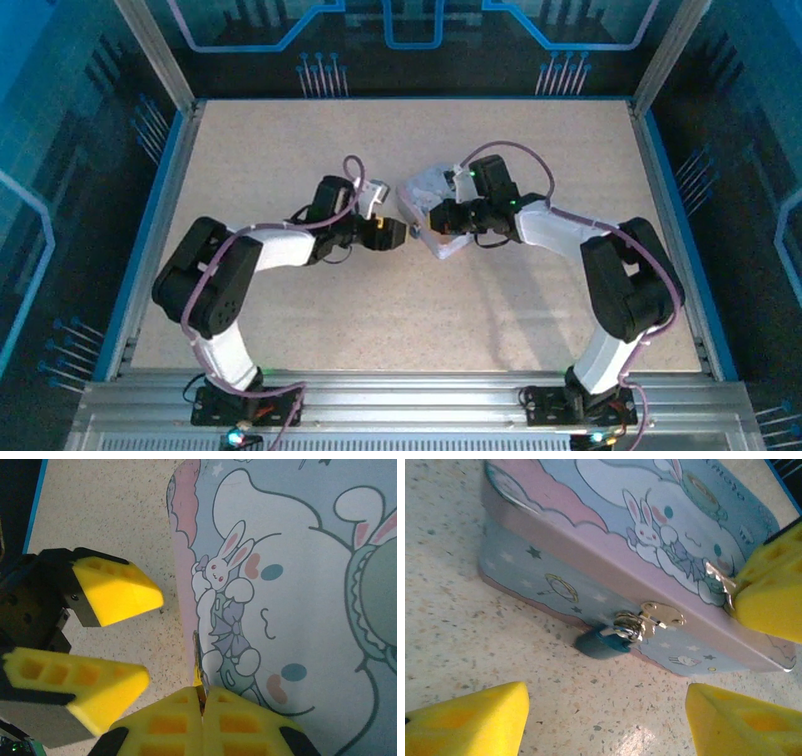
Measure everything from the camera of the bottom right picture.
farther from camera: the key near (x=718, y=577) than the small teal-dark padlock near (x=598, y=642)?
No

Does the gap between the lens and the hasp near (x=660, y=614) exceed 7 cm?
Yes

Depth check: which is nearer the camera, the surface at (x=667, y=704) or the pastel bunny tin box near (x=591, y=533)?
The pastel bunny tin box near (x=591, y=533)

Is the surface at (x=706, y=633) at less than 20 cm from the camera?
Yes

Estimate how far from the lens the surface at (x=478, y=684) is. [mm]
About 118 mm

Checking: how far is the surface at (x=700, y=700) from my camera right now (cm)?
About 8.1 cm

